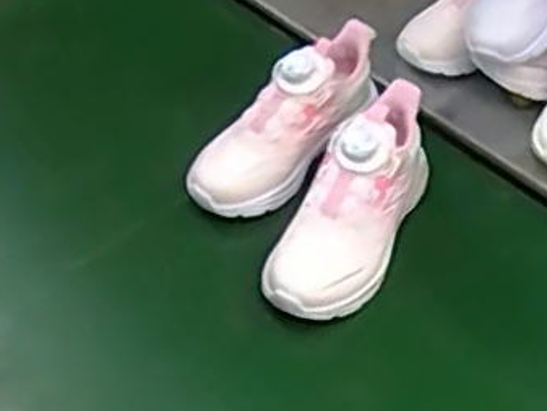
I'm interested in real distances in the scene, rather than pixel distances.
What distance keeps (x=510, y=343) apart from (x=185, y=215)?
296 mm

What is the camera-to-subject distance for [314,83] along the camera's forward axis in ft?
2.936

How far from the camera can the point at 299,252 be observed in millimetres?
835

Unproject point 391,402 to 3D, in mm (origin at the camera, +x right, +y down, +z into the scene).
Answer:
(92, 151, 797)

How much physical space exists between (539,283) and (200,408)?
0.306m

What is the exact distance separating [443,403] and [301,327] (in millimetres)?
128

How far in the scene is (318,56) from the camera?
897 millimetres

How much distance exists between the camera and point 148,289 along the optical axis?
848 mm

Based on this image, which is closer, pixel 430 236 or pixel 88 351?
pixel 88 351

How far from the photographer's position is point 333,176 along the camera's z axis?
2.760ft

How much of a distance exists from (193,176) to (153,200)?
0.042 metres

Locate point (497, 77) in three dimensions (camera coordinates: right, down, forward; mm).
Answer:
(209, -120, 936)

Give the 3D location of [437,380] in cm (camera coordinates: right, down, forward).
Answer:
(12.9, 13.7, 80.8)

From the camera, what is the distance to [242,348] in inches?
32.02

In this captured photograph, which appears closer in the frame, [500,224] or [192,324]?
[192,324]

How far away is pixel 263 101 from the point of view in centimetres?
91.1

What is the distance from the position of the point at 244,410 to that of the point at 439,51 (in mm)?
420

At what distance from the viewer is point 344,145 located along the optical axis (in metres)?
0.836

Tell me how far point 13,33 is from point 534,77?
1.859 ft

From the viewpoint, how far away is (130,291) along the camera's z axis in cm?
85.1

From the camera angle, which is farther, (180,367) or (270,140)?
(270,140)
